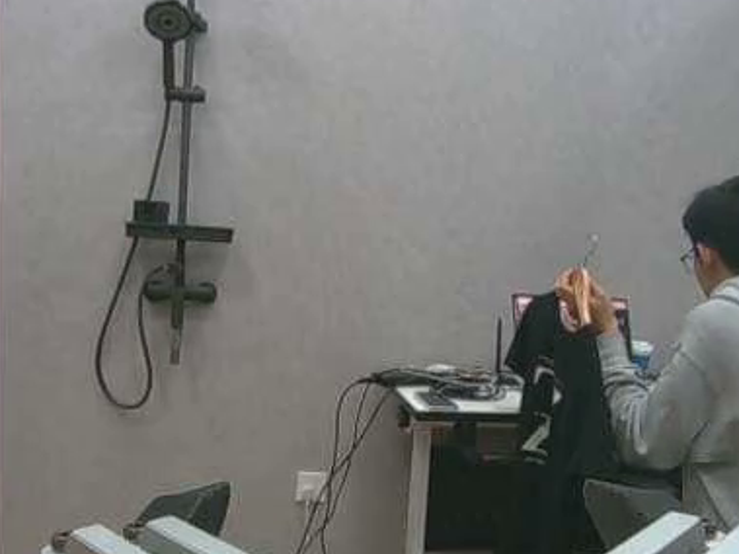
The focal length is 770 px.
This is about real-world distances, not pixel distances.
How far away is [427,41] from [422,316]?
746 mm

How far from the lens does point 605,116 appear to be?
2201mm

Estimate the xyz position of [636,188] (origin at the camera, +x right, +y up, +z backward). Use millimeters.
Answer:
(769, 253, -2231)

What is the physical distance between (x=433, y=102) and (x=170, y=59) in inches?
27.44

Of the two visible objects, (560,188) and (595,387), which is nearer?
(595,387)

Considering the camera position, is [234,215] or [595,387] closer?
[595,387]

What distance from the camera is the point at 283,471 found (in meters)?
2.11

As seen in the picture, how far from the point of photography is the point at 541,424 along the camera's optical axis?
152.3cm

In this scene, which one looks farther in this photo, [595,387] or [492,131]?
[492,131]

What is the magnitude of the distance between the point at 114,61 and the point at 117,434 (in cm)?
96.7

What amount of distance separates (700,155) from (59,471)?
200.5 centimetres

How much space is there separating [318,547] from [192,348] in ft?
2.17

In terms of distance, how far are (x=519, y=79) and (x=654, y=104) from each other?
0.41m

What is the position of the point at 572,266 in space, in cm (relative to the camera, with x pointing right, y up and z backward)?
(57.4, 2.8, -218.6)

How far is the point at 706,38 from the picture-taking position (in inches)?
87.91

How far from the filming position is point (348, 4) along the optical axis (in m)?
2.07

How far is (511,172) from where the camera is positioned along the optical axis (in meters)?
2.17

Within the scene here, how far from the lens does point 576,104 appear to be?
7.167 feet

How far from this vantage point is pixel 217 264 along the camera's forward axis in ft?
6.72

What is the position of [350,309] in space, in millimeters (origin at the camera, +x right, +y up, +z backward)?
(-54, -91, -2118)

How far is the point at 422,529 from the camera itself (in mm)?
1930
